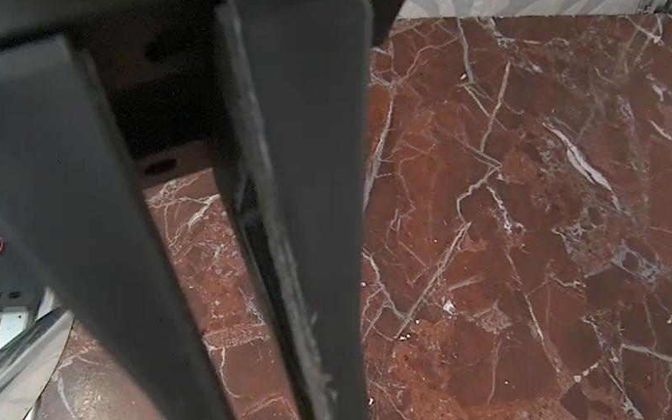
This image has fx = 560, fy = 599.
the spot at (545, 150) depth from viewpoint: 61.1 centimeters
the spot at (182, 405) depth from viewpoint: 7.5 centimeters
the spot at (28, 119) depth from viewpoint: 6.7 centimeters
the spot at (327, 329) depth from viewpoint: 8.2 centimeters
